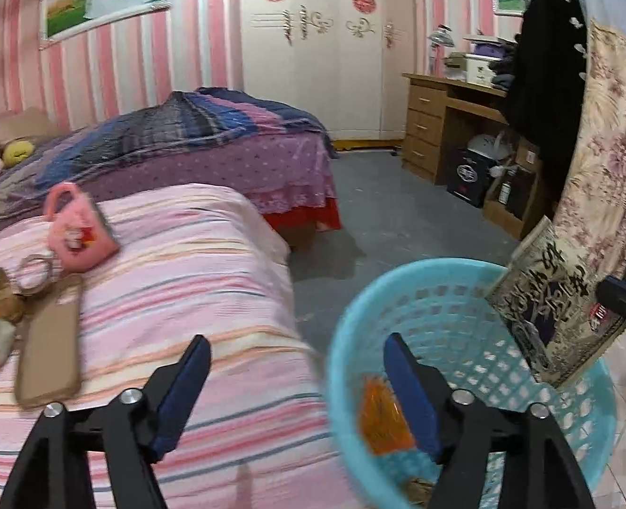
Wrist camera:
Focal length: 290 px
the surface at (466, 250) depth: 119.6 cm
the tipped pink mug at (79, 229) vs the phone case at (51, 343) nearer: the phone case
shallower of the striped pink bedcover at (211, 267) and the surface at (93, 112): the striped pink bedcover at (211, 267)
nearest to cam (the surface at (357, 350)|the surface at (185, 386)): the surface at (185, 386)
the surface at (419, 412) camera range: 7.3 cm
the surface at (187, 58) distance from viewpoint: 200.8 cm
